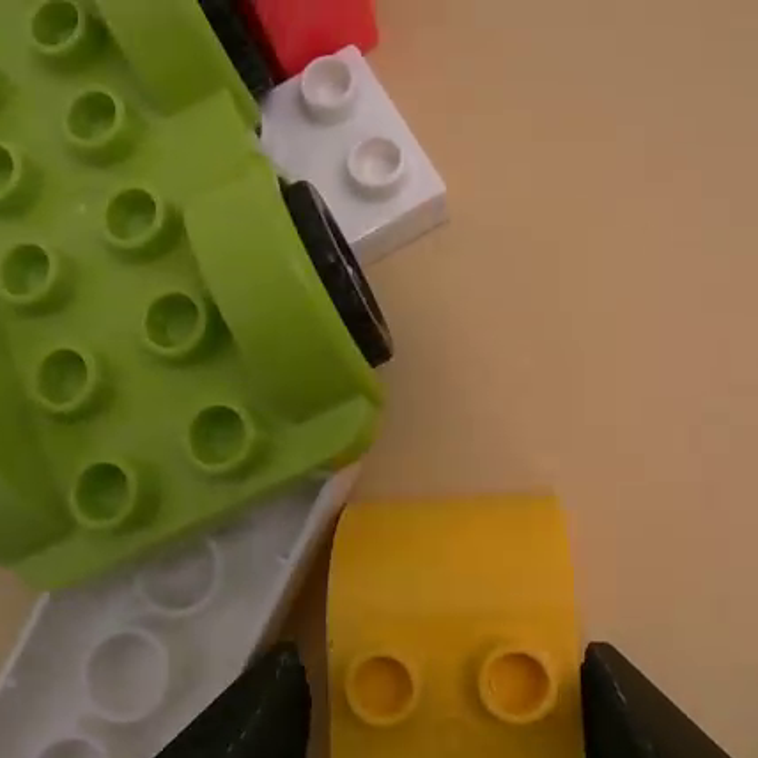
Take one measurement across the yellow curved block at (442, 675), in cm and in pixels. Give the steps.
Real span ≈ 3.1 cm
Opposite edges: (328, 681), (580, 670)
Span in pixels = √((580 − 328)² + (681 − 670)²) = 252 px
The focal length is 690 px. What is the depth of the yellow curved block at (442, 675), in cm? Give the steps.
Distance from the camera = focal length × real span / span in pixels = 690 × 3.1 / 252 = 8.5 cm
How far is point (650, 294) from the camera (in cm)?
11.2
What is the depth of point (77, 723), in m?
0.099
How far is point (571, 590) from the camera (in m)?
0.087
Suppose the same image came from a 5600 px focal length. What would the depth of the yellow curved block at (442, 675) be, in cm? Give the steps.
Distance from the camera = focal length × real span / span in pixels = 5600 × 3.1 / 252 = 68.9 cm
